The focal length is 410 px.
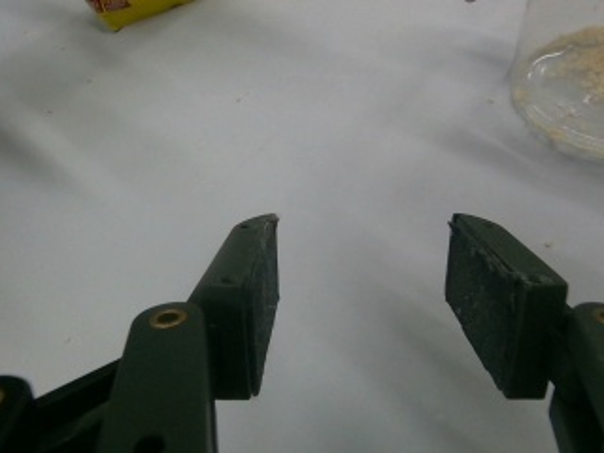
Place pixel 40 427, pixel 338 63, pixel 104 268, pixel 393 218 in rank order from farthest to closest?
1. pixel 338 63
2. pixel 104 268
3. pixel 393 218
4. pixel 40 427

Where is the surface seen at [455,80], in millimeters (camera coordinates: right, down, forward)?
(71, -68, 185)

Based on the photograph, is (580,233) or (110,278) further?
(110,278)

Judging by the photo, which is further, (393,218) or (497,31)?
(497,31)

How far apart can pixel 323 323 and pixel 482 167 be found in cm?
8.7

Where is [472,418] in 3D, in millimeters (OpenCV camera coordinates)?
(50, 56, 115)

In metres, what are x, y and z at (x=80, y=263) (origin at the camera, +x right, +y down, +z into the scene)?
(-0.095, 0.016, 0.183)

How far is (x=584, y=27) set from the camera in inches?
7.20

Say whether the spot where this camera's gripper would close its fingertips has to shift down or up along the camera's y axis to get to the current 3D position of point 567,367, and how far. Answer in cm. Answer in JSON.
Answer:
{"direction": "down", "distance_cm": 1.7}

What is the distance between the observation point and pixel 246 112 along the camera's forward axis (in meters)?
0.21

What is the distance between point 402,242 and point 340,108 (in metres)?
0.08

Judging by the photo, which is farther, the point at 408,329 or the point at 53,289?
the point at 53,289

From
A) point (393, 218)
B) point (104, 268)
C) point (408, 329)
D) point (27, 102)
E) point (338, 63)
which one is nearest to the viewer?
point (408, 329)

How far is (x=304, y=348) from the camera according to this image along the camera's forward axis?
13.9 centimetres

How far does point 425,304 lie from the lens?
0.14 metres

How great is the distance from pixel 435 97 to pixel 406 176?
0.152ft

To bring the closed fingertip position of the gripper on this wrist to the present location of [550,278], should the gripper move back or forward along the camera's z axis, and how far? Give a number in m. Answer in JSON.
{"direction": "back", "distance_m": 0.042}

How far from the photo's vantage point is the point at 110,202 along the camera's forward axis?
198mm

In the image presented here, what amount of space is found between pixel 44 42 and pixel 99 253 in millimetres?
200

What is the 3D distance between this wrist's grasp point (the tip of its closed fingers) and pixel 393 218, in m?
0.05

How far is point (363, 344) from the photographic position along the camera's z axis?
0.13 meters

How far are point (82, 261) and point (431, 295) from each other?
0.15m

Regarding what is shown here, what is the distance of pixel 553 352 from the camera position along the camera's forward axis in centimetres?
6.8

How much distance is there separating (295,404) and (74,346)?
0.09 meters

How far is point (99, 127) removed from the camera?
231 mm

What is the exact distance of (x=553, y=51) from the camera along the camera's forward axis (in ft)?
0.59

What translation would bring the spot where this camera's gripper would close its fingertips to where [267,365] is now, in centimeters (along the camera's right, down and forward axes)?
(-2.8, 4.0, 2.8)
